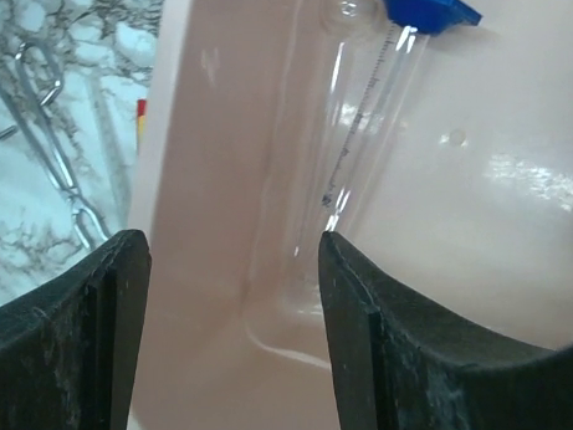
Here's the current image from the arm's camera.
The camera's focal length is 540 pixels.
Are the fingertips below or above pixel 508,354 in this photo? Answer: Above
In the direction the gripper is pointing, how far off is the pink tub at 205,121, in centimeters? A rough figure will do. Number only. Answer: 7
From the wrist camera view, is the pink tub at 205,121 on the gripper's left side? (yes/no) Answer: Yes
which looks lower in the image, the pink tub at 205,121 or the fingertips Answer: The fingertips
